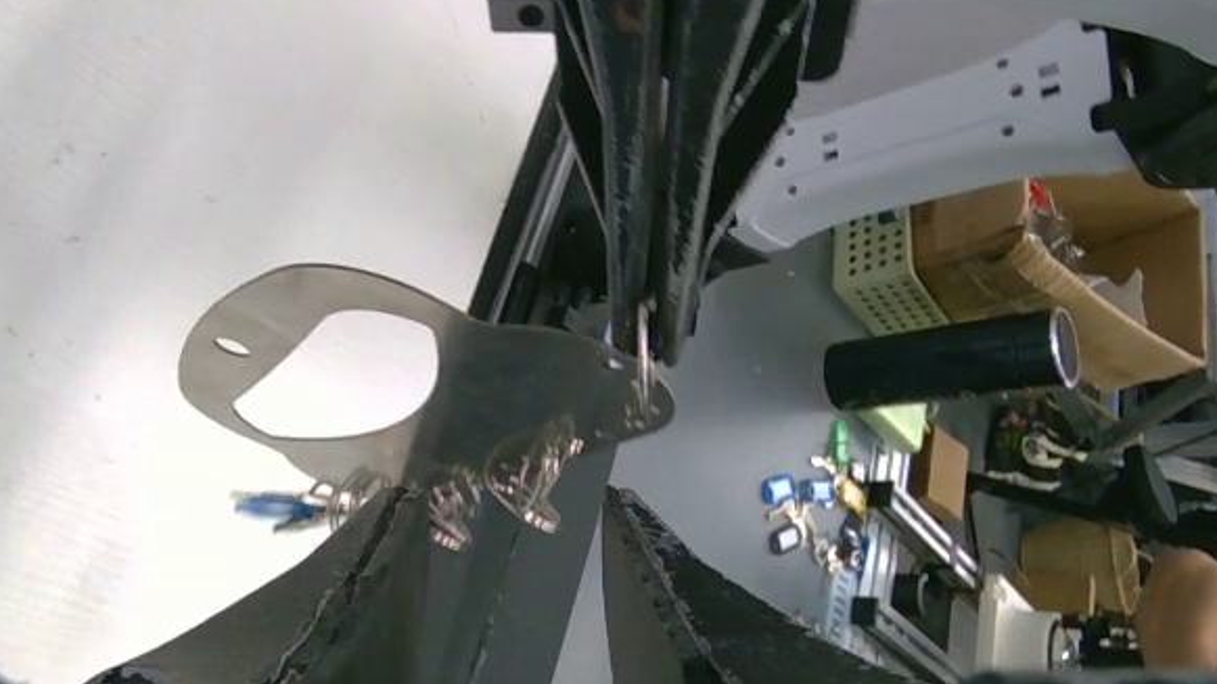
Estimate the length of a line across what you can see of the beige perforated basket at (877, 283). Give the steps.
True span ≈ 7.7 cm
Edge pixels: (837, 293), (912, 267)
Apparent span = sqrt((912 - 837)^2 + (293 - 267)^2) = 79 px
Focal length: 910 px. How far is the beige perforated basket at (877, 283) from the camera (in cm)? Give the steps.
Depth = focal length * true span / apparent span = 910 * 7.7 / 79 = 88.7 cm
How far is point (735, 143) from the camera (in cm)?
18.4
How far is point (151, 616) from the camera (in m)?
0.41
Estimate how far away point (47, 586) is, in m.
0.39
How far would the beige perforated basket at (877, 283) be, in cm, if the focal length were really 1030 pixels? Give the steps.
Depth = focal length * true span / apparent span = 1030 * 7.7 / 79 = 100.4 cm
